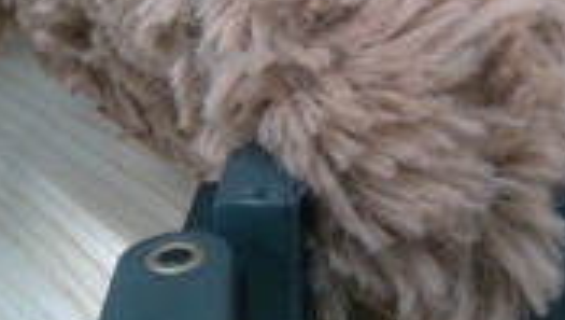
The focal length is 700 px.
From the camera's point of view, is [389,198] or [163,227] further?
[163,227]

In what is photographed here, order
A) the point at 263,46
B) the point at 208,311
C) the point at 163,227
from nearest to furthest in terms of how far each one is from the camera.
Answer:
the point at 208,311, the point at 263,46, the point at 163,227

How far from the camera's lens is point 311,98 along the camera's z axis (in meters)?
0.080

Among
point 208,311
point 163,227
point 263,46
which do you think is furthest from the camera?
point 163,227

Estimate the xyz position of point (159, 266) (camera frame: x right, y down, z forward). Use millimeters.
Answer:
(-12, 10, 72)

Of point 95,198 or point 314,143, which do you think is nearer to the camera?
point 314,143

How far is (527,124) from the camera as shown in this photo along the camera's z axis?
7.4 cm

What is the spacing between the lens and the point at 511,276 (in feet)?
0.244

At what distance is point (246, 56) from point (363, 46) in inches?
0.57

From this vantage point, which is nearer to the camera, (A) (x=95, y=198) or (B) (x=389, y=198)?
(B) (x=389, y=198)

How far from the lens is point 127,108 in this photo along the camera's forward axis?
14.5 centimetres

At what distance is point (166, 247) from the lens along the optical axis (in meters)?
0.074

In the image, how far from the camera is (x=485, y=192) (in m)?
0.074

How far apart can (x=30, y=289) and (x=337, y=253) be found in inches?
6.31

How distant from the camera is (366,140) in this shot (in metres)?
0.076

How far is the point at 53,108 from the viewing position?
0.911ft

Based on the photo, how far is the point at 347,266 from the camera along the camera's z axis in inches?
3.05

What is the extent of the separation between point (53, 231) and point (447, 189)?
179 mm

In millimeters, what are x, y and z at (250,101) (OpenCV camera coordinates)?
(-4, -7, 84)

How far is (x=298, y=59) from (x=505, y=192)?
27 mm

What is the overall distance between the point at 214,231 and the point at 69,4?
0.291 ft

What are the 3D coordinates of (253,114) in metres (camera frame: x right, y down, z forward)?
(-0.003, -0.005, 0.084)

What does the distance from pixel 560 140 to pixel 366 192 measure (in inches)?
0.86
